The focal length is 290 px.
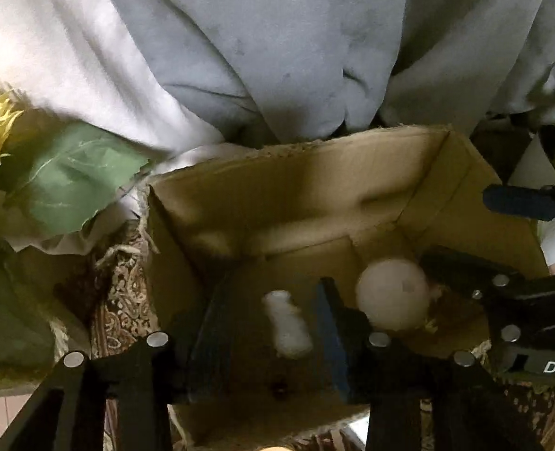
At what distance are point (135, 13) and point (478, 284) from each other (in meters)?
0.276

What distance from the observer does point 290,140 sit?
0.237 meters

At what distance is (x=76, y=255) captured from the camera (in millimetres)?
276

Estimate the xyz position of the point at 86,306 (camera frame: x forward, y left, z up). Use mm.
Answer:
(252, 201, -89)

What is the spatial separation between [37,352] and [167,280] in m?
0.123

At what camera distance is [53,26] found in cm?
10.3

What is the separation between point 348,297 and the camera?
25.6cm

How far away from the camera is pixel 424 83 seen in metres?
0.182

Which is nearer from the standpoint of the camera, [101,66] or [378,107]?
[101,66]

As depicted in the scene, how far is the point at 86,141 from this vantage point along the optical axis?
0.153 metres

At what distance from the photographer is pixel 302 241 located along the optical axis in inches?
10.81

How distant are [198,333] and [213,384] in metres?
0.019

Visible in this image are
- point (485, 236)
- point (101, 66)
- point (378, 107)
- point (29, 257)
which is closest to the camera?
point (101, 66)

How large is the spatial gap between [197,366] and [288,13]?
161mm

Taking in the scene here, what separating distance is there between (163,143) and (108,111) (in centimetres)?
6.3

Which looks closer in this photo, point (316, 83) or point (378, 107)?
point (316, 83)

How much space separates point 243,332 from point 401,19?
0.905ft

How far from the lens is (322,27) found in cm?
13.5

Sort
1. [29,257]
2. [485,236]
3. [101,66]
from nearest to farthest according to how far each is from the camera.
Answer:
[101,66] → [485,236] → [29,257]

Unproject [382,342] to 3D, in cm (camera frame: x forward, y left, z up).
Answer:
(7.8, -3.2, -3.5)

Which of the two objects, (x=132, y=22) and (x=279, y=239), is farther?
(x=279, y=239)

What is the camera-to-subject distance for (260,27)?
5.10 inches

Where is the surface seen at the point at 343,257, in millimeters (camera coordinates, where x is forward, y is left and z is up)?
(282, -65, -32)
